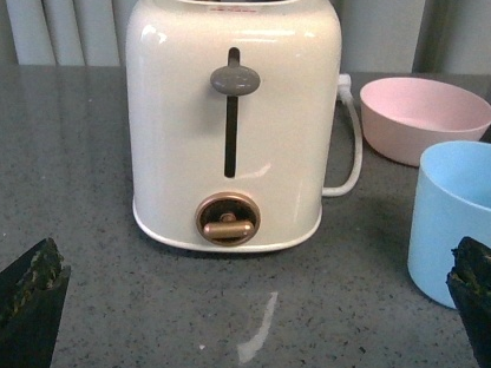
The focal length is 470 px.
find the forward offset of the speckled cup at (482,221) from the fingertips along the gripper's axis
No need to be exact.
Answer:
Still 11 cm.
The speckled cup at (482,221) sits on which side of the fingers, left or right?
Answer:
right
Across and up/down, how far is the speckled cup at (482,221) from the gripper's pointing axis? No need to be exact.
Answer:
The gripper should go 13 cm right and 8 cm down.
